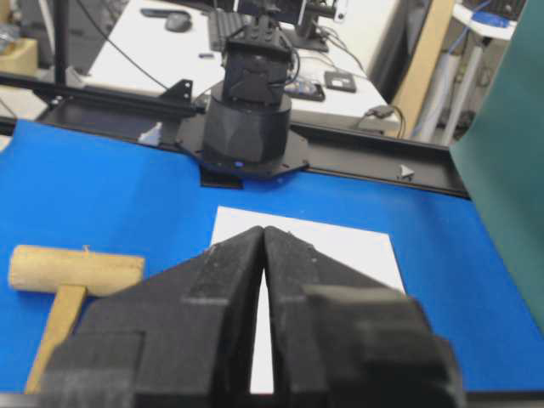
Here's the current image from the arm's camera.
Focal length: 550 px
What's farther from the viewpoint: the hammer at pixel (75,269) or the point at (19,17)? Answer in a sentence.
Of the hammer at pixel (75,269) and the point at (19,17), the one with the larger depth is the point at (19,17).

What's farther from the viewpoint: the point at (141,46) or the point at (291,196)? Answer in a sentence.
Of the point at (141,46) and the point at (291,196), the one with the larger depth is the point at (141,46).

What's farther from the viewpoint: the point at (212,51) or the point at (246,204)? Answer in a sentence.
Of the point at (212,51) and the point at (246,204), the one with the larger depth is the point at (212,51).

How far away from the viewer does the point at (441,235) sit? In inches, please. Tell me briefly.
The depth of the point at (441,235) is 25.6 inches.

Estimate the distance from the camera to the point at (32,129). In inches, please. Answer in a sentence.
The estimated depth of the point at (32,129) from the camera is 28.8 inches.

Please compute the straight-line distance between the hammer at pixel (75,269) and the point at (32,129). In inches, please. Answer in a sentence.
From the hammer at pixel (75,269) to the point at (32,129) it is 13.7 inches.

